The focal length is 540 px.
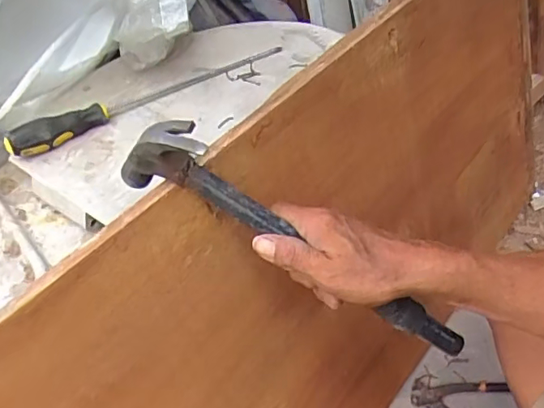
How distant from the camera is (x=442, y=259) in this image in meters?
0.40

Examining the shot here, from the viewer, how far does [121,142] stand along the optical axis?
59.3 centimetres

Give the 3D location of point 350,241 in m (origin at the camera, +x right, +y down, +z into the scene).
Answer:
(0.061, 0.029, 0.410)

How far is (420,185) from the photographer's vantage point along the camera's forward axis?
2.356ft

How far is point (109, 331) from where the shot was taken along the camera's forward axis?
40.6cm

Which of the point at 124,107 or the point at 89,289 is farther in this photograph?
the point at 124,107

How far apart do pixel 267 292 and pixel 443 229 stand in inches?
14.70

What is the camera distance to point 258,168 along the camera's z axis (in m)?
0.50

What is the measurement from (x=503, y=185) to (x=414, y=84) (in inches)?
13.87

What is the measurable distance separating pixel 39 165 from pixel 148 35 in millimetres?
181

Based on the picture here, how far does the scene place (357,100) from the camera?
56.7 cm

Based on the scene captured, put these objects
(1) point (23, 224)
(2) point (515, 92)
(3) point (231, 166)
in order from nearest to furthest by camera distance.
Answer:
(3) point (231, 166)
(1) point (23, 224)
(2) point (515, 92)

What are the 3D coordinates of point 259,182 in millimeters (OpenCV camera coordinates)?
(-11, -20, 508)

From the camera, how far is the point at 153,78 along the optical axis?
0.66 meters

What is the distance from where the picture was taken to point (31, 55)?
73.7cm

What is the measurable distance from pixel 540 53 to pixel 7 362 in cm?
124.7

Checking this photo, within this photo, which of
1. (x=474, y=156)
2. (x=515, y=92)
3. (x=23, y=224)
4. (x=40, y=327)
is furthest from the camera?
(x=515, y=92)

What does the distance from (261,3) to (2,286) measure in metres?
0.66

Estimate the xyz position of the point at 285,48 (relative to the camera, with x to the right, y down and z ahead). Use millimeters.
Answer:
(19, -211, 731)

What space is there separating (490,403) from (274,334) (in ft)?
1.30

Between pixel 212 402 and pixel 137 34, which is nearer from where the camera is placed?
pixel 212 402

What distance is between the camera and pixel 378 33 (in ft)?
1.91

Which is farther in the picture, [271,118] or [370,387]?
[370,387]
